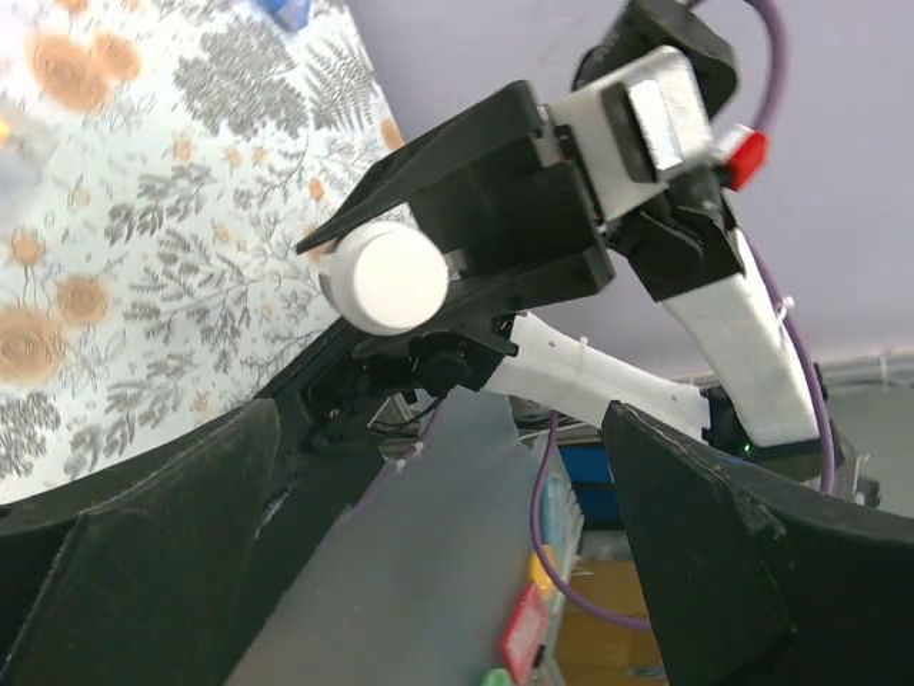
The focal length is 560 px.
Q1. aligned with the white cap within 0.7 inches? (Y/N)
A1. N

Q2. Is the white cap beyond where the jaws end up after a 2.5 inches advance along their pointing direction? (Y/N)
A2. Y

